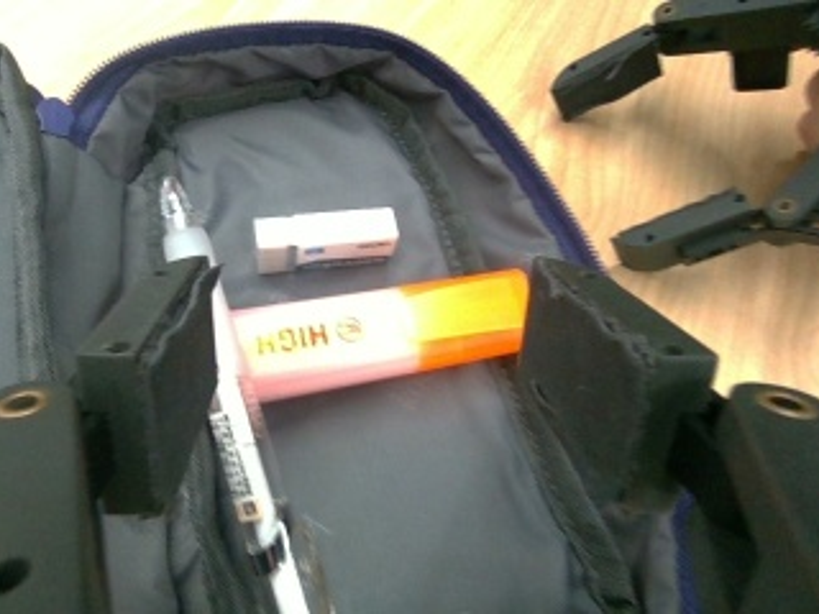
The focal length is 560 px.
true width of the small white rectangular eraser at (349, 236) - 1.6cm
distance from camera to the pen at (185, 241) - 16.4cm
est. length of the small white rectangular eraser at (349, 236) - 4.3cm
